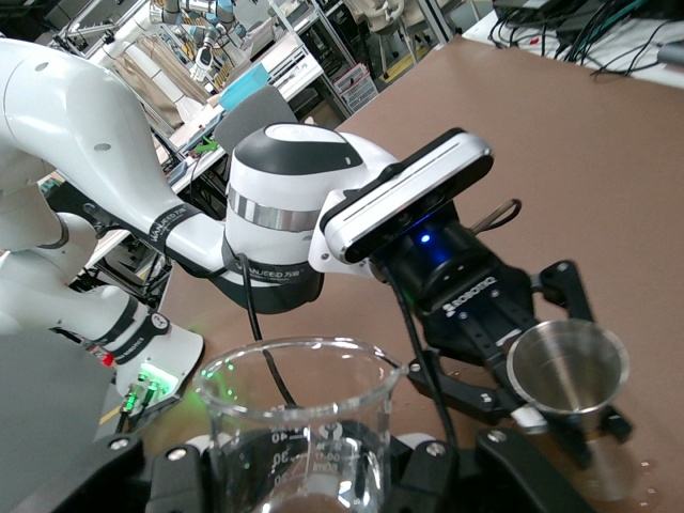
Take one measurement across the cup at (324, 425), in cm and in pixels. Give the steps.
Actual span ≈ 4.6 cm
Edge pixels: (210, 425), (389, 425)
Span in the image = 389 − 210 = 179 px
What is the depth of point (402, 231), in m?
0.259
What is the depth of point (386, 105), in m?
1.215
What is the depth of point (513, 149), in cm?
71.5
